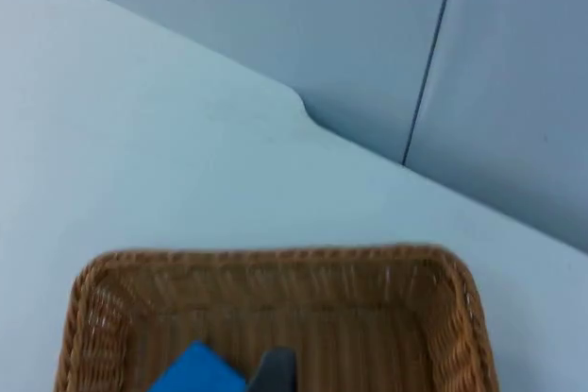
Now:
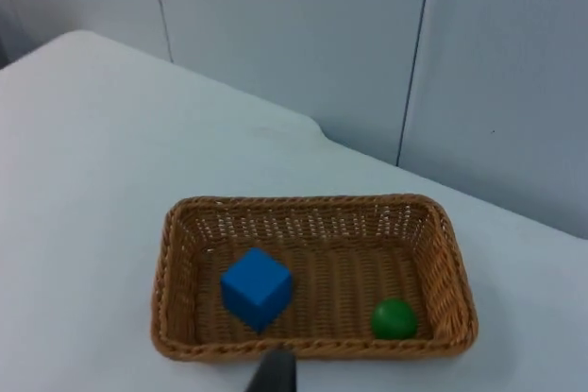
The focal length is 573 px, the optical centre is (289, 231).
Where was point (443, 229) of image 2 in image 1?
[467, 304]
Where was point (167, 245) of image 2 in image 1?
[73, 333]
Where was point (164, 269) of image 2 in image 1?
[68, 375]
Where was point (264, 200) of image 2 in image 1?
[216, 256]
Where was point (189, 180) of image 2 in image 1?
[124, 192]
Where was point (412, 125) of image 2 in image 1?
[428, 113]
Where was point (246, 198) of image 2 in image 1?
[190, 253]
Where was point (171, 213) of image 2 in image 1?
[81, 278]
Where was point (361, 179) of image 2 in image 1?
[355, 190]
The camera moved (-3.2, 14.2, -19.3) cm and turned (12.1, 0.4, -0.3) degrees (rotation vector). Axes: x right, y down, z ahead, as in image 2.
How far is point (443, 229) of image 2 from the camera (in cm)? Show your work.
In image 1: (467, 304)
Lens distortion: small
Without the rotation = (467, 304) rotated by (-12.1, -0.4, 0.3) degrees = (471, 433)
Disparity in y = 433 - 229 = 204 px
Pixels from centre = 433 - 231 = 202 px
Depth = (focal length * move down - pixels from centre * move ahead) / disparity = (573 * 14.2 - 202 * (-19.3)) / 204 = (8136.6 - (-3898.6)) / 204 = 12035.2 / 204 = 59.0 cm
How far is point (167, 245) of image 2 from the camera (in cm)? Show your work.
In image 1: (73, 333)
Lens distortion: small
Without the rotation = (73, 333) rotated by (-12.1, -0.4, 0.3) degrees = (54, 464)
Disparity in y = 464 - 245 = 219 px
Pixels from centre = 464 - 231 = 233 px
Depth = (focal length * move down - pixels from centre * move ahead) / disparity = (573 * 14.2 - 233 * (-19.3)) / 219 = (8136.6 - (-4496.9)) / 219 = 12633.5 / 219 = 57.7 cm
